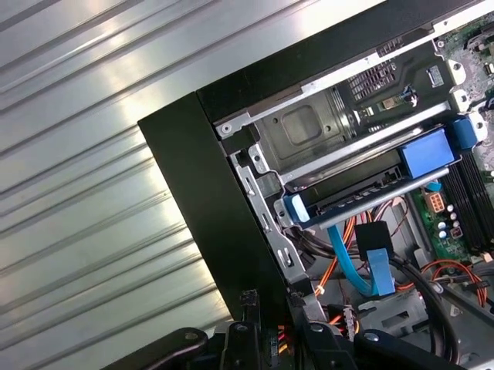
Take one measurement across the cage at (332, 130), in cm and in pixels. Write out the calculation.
Real size ≈ 12.4 cm
Opposite edges: (250, 159), (452, 89)
Size in pixels = sqrt((452 - 250)^2 + (159 - 89)^2) = 214 px
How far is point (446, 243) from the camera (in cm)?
32.5
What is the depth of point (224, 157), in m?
0.163
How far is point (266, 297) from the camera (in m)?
0.171
